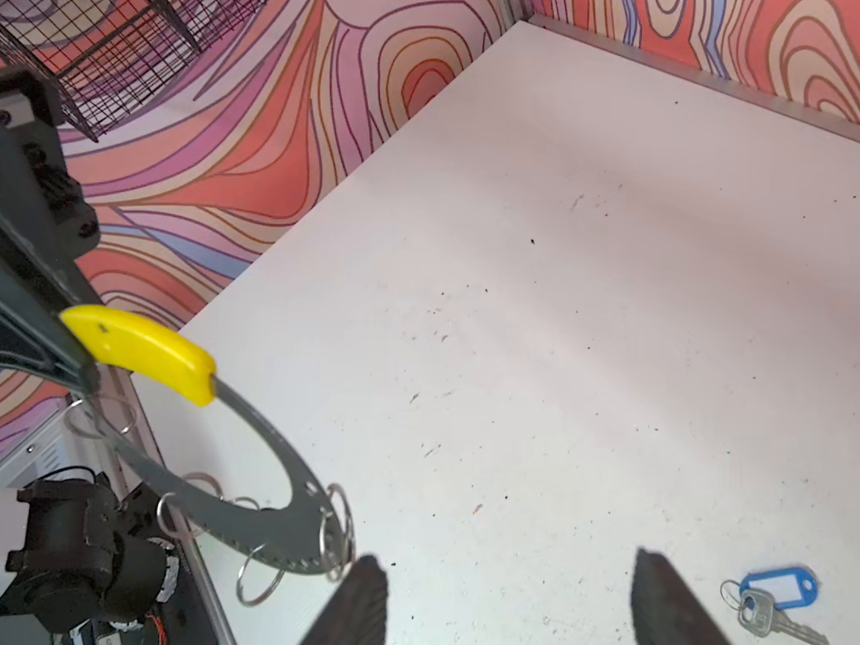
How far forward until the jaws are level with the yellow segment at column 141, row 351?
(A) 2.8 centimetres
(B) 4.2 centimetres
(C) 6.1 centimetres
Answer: C
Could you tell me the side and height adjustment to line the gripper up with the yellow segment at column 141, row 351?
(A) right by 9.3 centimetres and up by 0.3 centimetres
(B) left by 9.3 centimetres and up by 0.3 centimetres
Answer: B
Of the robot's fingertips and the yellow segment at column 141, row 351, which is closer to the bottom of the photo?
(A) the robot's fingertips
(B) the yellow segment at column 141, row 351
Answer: A
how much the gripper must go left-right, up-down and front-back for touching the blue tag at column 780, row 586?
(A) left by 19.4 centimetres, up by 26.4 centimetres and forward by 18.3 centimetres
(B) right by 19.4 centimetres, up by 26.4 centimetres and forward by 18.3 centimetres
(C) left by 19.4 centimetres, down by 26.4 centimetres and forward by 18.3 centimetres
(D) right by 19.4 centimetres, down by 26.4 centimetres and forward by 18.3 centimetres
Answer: D
